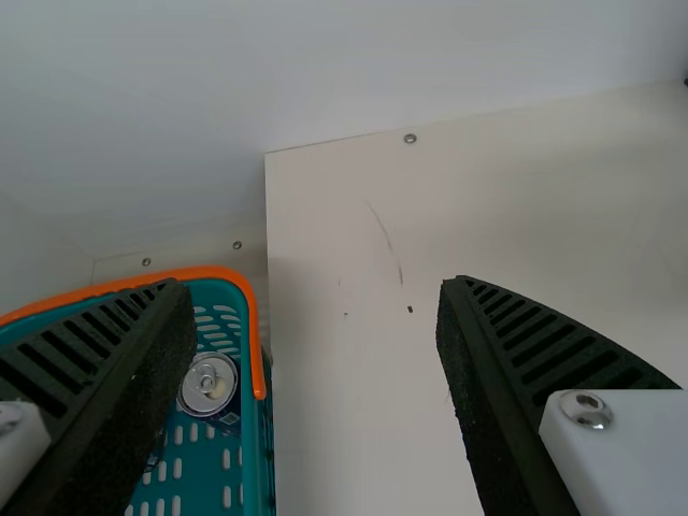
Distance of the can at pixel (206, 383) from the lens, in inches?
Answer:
about 13.6 in
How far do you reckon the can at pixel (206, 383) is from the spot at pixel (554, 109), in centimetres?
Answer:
about 45.9 cm
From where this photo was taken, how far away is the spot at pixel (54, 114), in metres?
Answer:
about 0.411 m
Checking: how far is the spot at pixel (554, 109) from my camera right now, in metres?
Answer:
about 0.468 m
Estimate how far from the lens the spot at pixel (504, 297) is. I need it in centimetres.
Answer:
about 10.6 cm
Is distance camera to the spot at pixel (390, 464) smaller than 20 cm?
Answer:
nope
